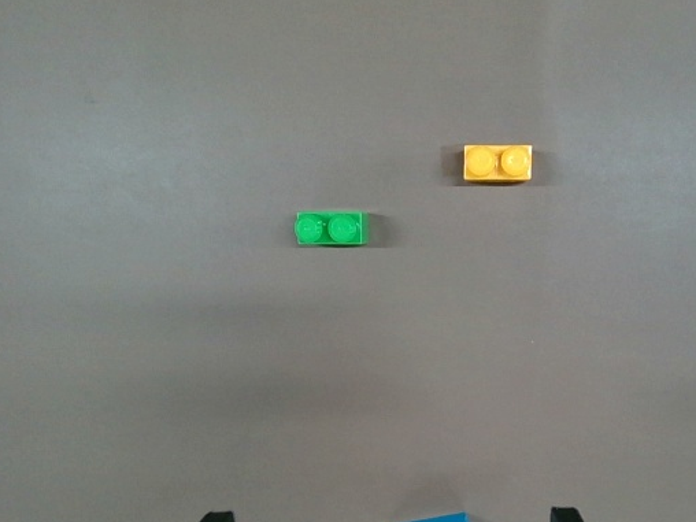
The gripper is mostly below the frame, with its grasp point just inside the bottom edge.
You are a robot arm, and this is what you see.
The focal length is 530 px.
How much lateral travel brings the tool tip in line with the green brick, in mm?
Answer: left by 91 mm
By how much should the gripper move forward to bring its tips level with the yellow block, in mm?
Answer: 338 mm
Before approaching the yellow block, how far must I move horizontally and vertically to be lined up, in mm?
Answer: right by 63 mm; up by 176 mm
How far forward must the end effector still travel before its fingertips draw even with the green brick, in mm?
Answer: 338 mm
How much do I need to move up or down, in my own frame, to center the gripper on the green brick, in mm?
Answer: up by 115 mm
